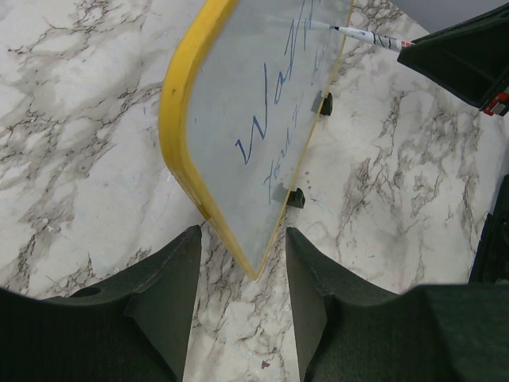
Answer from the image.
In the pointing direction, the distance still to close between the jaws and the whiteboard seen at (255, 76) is 0.049 m.
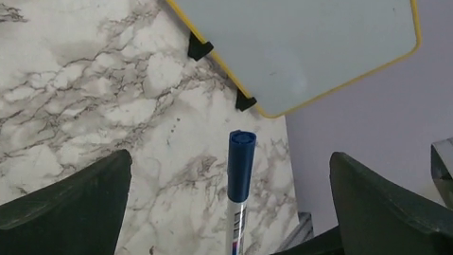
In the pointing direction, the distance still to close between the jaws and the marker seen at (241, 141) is 0.011 m.
